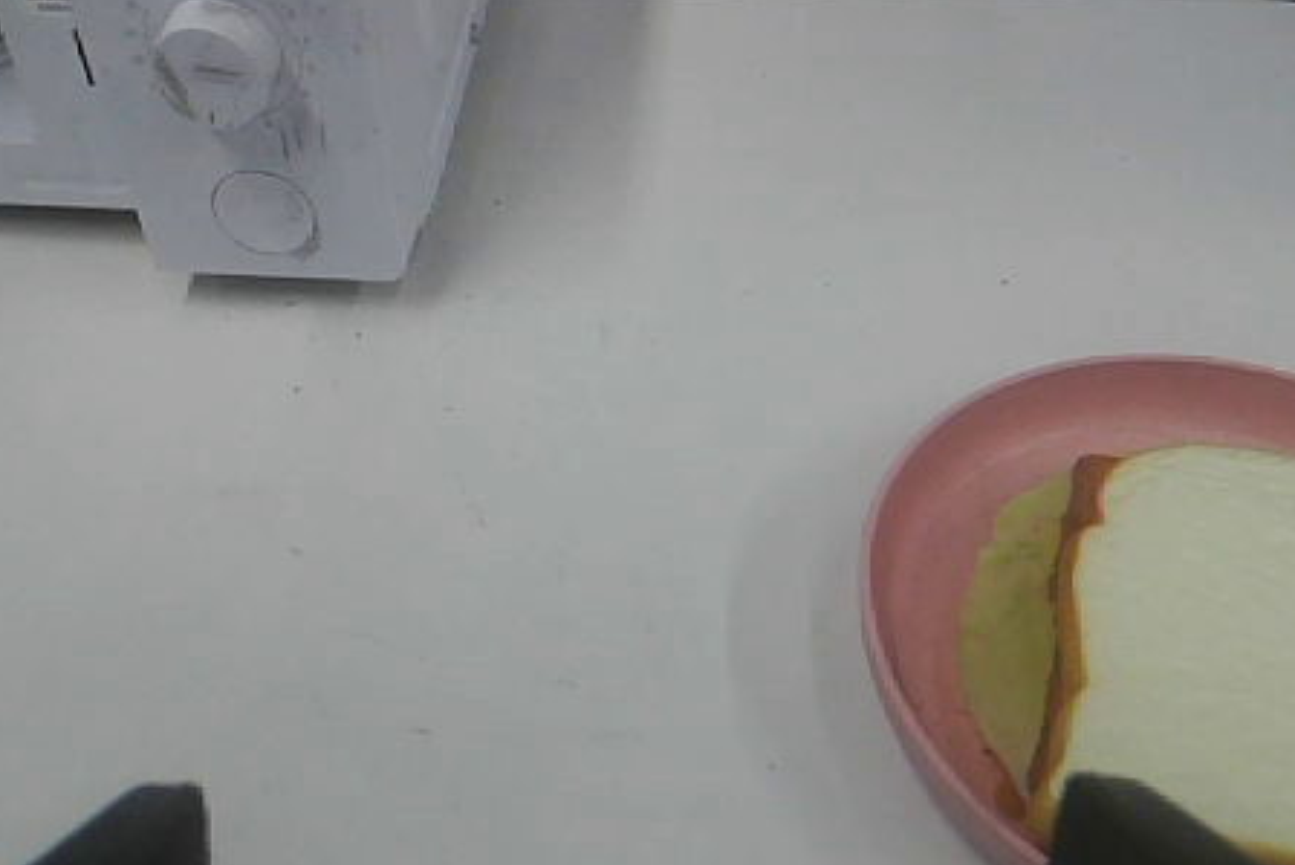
Prompt: Ignore everything else; how wide is the round button seen at column 264, row 215? A rough figure will do.
Response: approx. 3 cm

Prompt: How much distance separates the camera from the microwave seen at column 226, row 56? A rough figure will do.
Response: approx. 44 cm

